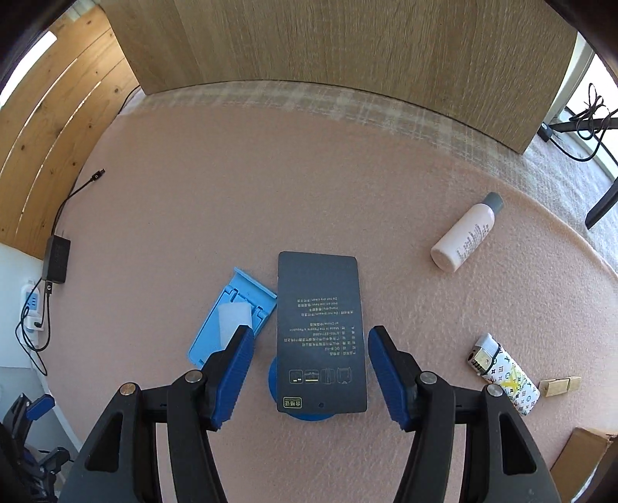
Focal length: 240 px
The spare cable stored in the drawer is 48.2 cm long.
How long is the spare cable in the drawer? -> 48.2 cm
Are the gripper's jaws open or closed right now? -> Open
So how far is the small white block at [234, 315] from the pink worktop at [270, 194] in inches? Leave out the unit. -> 3.5
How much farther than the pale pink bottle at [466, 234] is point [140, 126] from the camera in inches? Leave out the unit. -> 4.5
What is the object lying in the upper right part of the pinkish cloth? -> It is a pale pink bottle with a grey cap.
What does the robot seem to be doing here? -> Handling a dark, flat rectangular item
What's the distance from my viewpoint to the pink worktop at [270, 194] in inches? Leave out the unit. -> 6.5
